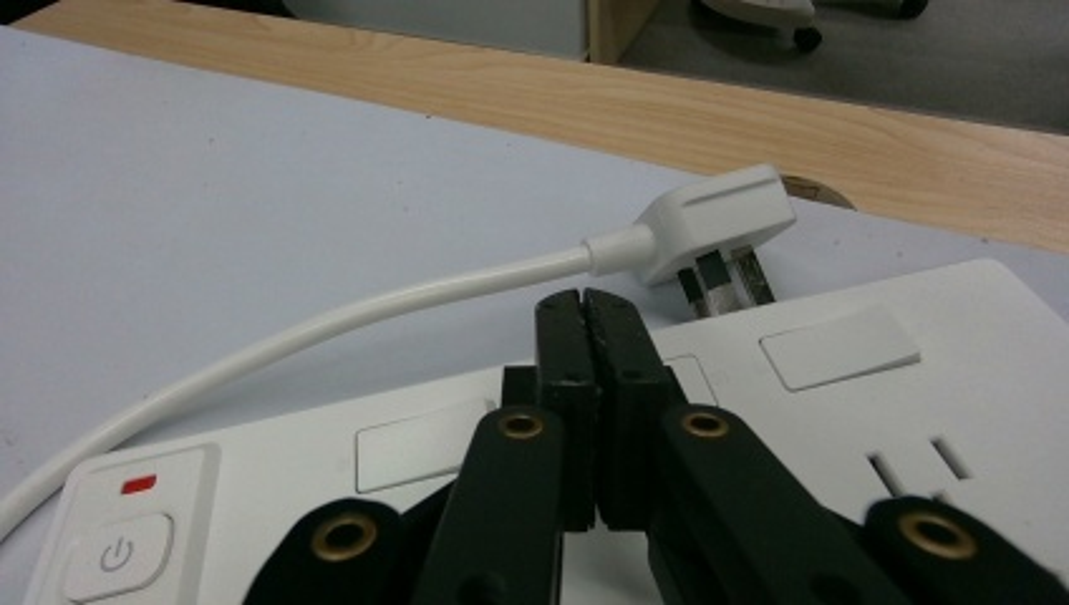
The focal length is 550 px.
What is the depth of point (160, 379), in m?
0.158
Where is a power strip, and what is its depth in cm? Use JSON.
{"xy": [921, 412], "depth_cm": 10.5}
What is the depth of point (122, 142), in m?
0.244
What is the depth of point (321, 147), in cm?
22.6
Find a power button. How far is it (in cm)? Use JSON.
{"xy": [119, 558], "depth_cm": 10.0}
